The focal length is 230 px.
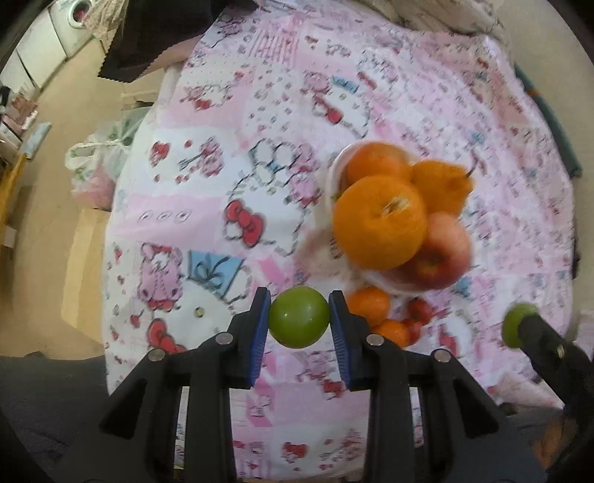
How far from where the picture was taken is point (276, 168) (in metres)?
0.25

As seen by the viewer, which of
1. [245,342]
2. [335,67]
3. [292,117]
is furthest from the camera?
[335,67]

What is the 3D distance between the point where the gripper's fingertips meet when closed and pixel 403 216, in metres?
0.10

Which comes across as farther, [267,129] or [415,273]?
[267,129]

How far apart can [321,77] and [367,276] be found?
12.53 inches

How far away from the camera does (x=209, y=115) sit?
0.24 meters

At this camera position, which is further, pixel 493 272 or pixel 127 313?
pixel 493 272

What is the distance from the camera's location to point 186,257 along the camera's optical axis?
0.19 meters

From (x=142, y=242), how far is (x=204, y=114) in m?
0.17

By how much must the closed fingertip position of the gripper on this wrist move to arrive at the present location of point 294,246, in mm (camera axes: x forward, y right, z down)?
(89, -4, -26)

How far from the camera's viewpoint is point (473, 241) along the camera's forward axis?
0.30 metres

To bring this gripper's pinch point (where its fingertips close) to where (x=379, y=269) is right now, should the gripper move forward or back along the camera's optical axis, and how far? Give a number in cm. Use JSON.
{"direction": "forward", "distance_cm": 5.3}

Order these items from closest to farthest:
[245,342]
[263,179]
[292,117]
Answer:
1. [245,342]
2. [263,179]
3. [292,117]

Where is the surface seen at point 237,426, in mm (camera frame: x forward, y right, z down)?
(159, -58, 182)

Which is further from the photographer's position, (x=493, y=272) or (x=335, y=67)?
(x=335, y=67)

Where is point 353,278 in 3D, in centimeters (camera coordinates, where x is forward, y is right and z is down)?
(23.4, 5.8, 4.2)

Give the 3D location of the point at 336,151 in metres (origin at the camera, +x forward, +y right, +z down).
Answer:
(0.272, 0.048, -0.110)

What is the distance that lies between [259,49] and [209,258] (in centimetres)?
35.7

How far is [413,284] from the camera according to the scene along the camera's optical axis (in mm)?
225

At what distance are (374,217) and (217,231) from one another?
0.453 ft

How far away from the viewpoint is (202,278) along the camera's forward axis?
0.20 metres

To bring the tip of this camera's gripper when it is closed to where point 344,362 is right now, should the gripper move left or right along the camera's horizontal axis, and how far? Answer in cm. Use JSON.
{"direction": "right", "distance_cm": 1.7}

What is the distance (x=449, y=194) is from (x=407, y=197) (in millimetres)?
95

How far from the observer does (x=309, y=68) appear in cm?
31.0

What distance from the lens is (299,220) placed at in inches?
8.97

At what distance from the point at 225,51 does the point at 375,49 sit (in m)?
0.34

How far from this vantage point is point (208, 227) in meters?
0.20
